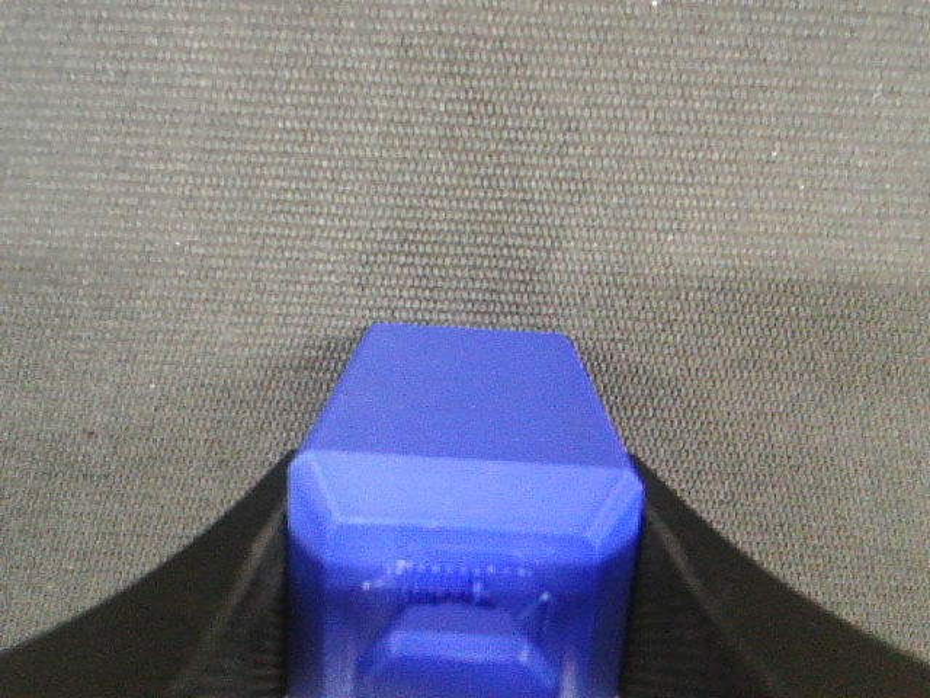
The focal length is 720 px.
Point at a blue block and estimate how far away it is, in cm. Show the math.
Pixel: (467, 487)
Edge pixels: (288, 511), (641, 511)
Size in pixels = 641 − 288 = 353 px
Physical size ≈ 4.3 cm
Distance = focal length × physical size / size in pixels = 720 × 4.3 / 353 = 8.8 cm
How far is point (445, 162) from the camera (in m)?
0.158
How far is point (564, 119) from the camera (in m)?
0.157
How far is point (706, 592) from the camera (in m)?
0.074
